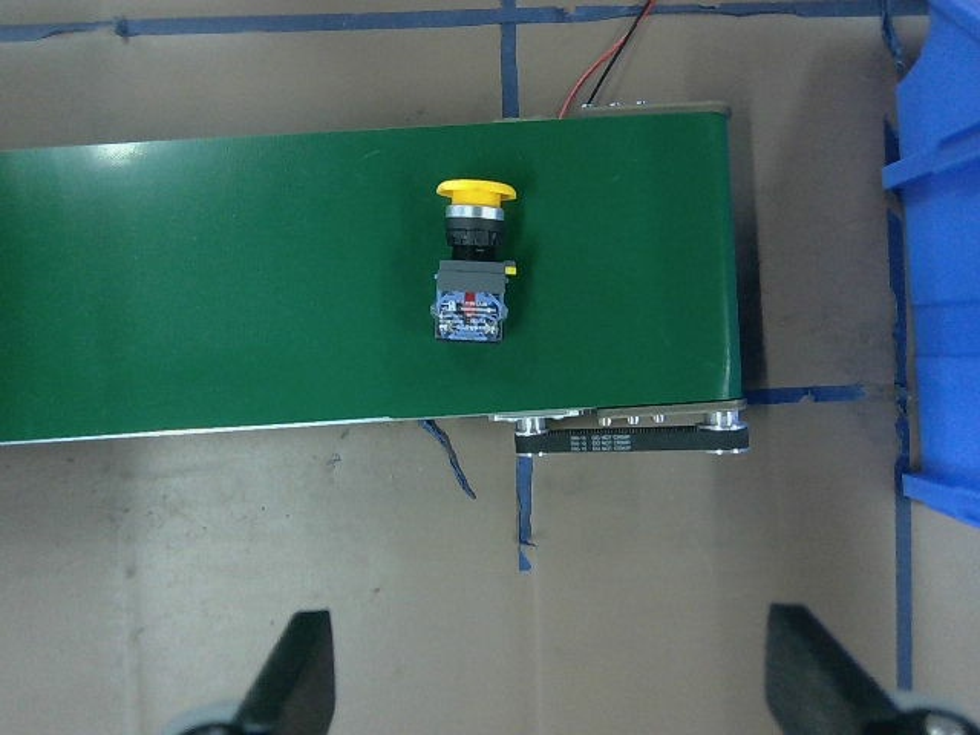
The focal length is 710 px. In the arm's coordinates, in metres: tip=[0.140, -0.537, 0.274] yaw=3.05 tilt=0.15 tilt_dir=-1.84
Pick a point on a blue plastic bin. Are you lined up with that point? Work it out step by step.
Blue plastic bin: pixel (937, 172)
Spot straight below the gripper: (503, 479)
Error right in the image ~ 0.239 m
Error up in the image ~ 0.169 m
Image right, in the arm's axes = (cos(yaw), sin(yaw)) = (cos(3.05), sin(3.05)) = (-0.996, 0.091)
Image up, in the arm's axes = (-sin(yaw), cos(yaw)) = (-0.091, -0.996)
Move = error right * image right + error up * image up = 0.239 * (-0.996, 0.091) + 0.169 * (-0.091, -0.996) = (-0.253, -0.147) m
New position = tip + move = (0.140, -0.537) + (-0.253, -0.147) = (-0.113, -0.684) m
Distance to move = sqrt((-0.253)**2 + (-0.147)**2) = 0.293 m
Lined up (within 0.02 m)? 0.293 >= 0.02, so no
